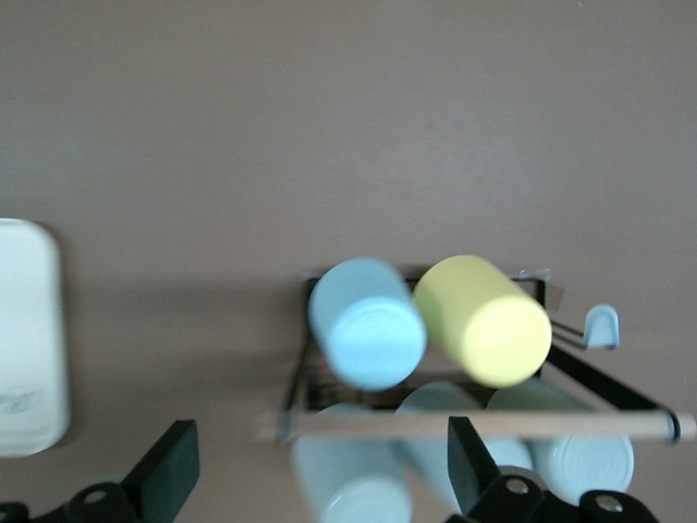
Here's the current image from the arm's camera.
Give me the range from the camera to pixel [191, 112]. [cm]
38.0 cm.
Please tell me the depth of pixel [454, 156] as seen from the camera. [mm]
393 mm.
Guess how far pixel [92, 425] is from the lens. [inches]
16.0 in.
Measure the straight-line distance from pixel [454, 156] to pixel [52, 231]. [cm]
37.9 cm.
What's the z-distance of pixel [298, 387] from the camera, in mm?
406 mm.
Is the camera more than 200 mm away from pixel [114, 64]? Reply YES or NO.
YES.
